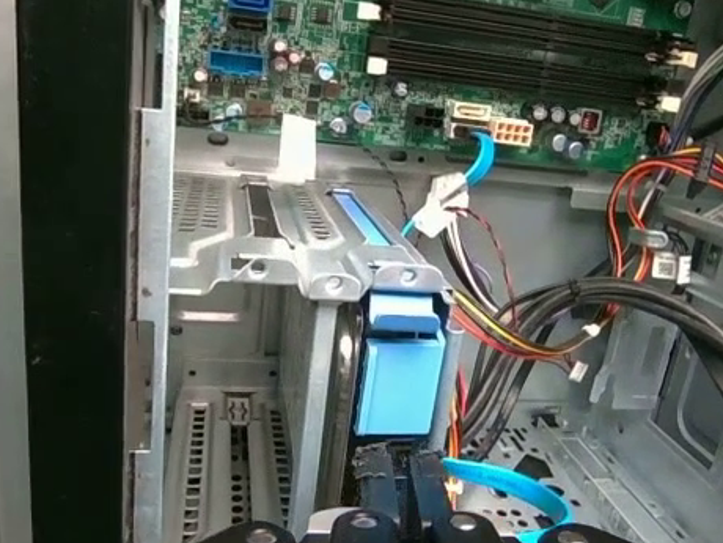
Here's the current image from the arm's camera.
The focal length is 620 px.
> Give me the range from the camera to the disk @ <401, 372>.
About 6.4 inches.
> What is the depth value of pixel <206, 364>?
That's 12.6 inches.
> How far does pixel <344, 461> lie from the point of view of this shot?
The depth is 6.8 inches.
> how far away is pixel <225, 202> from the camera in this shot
9.0 inches, roughly.
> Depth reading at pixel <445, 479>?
5.8 inches.
